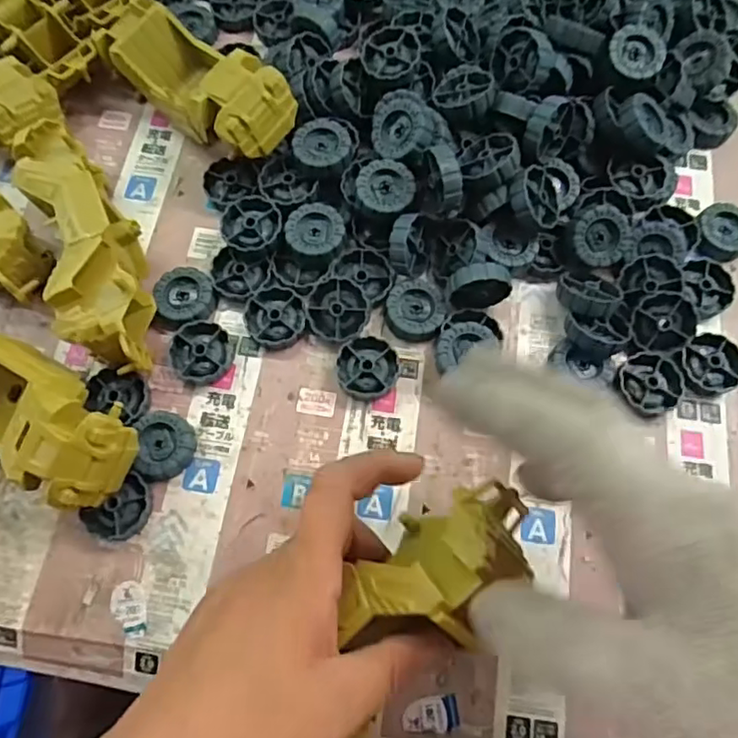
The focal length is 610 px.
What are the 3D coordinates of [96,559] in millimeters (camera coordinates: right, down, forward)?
(-155, 108, 346)

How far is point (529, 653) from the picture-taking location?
209 mm

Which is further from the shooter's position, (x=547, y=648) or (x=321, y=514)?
(x=321, y=514)

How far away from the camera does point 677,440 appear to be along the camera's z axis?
37.3 centimetres

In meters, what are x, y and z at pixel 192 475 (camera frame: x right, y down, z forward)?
(-0.104, 0.063, 0.361)

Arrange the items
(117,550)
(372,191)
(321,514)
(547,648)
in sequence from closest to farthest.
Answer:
(547,648), (321,514), (117,550), (372,191)

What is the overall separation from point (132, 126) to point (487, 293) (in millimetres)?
292

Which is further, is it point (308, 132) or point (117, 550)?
point (308, 132)

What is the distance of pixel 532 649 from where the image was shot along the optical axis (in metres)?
0.209

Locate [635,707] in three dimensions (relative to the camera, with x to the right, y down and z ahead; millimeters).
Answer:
(82, 104, 187)

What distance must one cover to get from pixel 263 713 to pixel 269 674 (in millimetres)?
12

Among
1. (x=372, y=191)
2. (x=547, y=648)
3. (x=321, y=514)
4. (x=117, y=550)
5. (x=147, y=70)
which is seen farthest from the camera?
(x=147, y=70)

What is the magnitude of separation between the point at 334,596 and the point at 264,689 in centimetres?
4.2

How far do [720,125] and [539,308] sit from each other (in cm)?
19.9

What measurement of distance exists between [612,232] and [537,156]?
2.69 inches

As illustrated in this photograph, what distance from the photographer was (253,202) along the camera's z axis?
0.398 m

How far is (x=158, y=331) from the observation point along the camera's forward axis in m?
0.391

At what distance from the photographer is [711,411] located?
0.381 meters

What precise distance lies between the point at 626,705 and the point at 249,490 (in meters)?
0.228

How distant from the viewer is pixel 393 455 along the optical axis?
0.902 ft

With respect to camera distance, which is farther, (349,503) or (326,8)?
(326,8)

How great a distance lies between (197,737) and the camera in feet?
0.681

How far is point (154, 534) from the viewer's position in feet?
1.148
